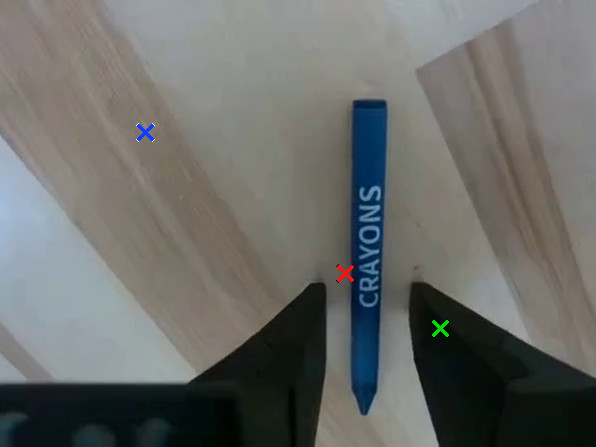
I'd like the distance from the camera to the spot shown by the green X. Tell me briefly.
About 86 mm from the camera.

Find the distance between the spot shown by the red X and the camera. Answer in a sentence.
Its depth is about 98 mm.

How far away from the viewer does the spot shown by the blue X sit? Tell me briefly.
Maybe 87 mm.

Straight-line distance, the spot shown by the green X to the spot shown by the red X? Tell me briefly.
25 mm or so.

